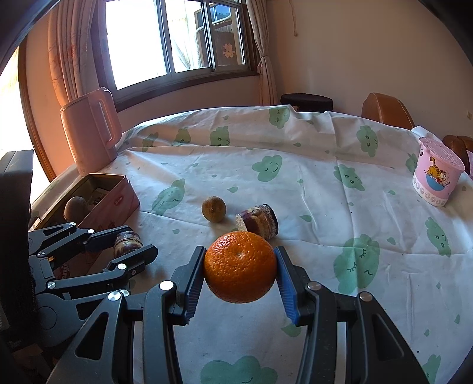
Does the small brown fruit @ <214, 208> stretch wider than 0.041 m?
No.
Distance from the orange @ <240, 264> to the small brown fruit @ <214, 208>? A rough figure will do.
0.10 m.
